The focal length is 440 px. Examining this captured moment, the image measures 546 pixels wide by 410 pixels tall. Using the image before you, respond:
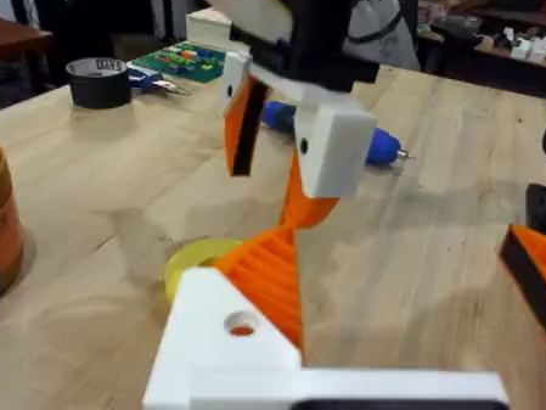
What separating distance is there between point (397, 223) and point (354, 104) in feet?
0.826

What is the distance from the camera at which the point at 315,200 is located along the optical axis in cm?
27.8

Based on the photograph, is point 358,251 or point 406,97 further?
point 406,97

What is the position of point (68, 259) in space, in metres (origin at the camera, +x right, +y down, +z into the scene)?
(-0.181, 0.049, 0.404)

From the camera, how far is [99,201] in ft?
1.572

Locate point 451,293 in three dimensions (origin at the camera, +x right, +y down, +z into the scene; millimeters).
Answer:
(164, 81, 396)

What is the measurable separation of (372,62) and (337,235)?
217mm

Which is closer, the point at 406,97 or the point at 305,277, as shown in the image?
the point at 305,277

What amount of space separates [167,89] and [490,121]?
1.774 feet

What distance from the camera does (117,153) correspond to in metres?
0.564

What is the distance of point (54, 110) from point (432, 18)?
1.571 m

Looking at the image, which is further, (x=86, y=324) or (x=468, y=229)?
(x=468, y=229)

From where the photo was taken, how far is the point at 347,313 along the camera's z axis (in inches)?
14.54

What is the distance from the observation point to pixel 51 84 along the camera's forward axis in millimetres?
2552

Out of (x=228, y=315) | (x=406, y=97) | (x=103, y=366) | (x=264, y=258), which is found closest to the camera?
(x=228, y=315)

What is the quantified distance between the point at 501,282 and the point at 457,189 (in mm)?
167

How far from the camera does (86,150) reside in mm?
568

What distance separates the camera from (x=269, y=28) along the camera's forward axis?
25.8 cm

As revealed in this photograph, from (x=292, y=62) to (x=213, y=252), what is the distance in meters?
0.199

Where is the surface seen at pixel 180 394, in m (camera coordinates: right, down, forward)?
(-0.023, 0.047, 0.111)

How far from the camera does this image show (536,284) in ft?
0.584

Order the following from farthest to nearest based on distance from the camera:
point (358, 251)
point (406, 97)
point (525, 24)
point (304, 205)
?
point (525, 24), point (406, 97), point (358, 251), point (304, 205)

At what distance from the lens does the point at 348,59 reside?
266mm
